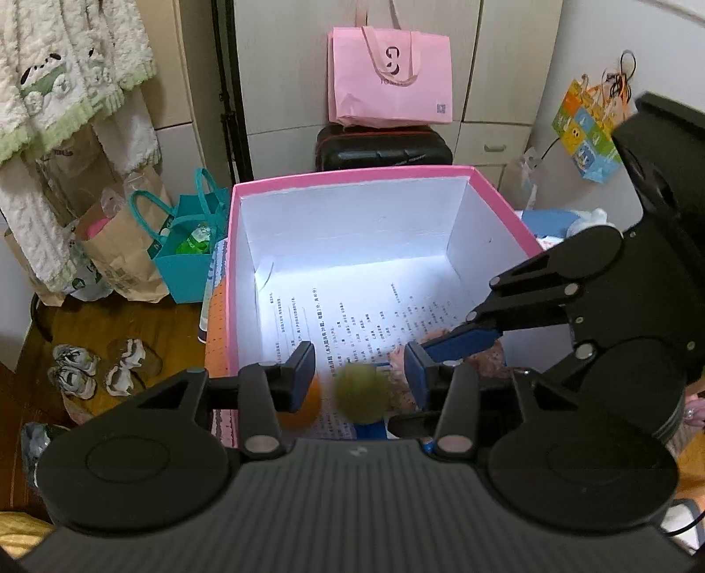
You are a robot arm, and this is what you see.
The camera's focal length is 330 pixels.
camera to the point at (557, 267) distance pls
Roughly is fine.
15 centimetres
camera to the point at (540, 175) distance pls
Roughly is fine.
110 centimetres
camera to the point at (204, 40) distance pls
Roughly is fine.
77 centimetres
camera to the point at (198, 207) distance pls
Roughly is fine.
91 centimetres
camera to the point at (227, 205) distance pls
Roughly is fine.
88 centimetres
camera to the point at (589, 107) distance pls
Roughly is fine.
67 centimetres
